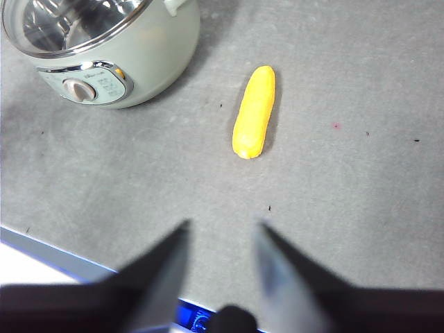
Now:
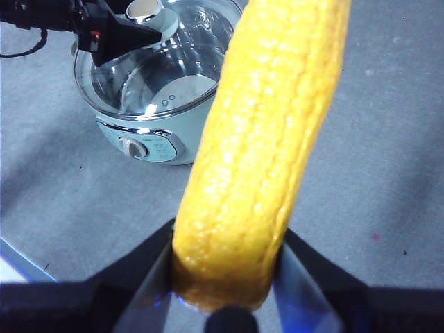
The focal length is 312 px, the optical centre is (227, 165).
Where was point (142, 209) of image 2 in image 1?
[109, 157]
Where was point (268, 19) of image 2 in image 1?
out of view
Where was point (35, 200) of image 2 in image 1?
[5, 173]
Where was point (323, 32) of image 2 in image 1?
out of view
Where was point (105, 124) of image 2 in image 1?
[47, 71]
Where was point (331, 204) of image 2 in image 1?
[291, 107]
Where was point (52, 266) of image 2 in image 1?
[33, 229]
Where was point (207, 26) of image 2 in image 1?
out of view
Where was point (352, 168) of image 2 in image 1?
[306, 69]
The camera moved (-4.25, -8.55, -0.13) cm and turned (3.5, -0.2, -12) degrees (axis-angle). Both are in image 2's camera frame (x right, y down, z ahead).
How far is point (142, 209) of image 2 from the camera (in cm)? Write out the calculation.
In image 1: (109, 157)
Lens distortion: small
Corrected for the turn = (109, 157) rotated by (-3.5, 0.2, 12) degrees = (113, 152)
Disparity in y = 152 - 209 = -57 px
Pixels from centre = 152 - 165 = -13 px
Depth = (focal length * move down - pixels from centre * move ahead) / disparity = (312 * (-8.55) - (-13) * (-0.13)) / (-57) = (-2667.6 - 1.69) / (-57) = -2669.29 / (-57) = 46.8 cm
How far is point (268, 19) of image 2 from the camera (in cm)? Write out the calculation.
In image 1: out of view, so can't triangulate
Depth: about 9.6 cm
